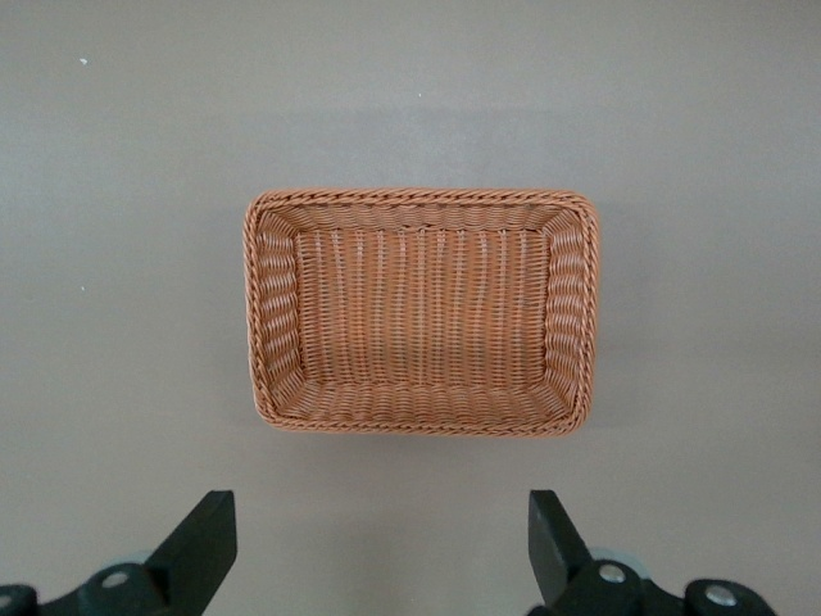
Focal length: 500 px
The end effector points straight at the brown basket at pixel x=423, y=195 after shifting 0.019 m to the right and 0.147 m up.
In the gripper's forward direction, the gap from the tips to the brown basket at pixel x=423, y=195 measures 0.324 m.
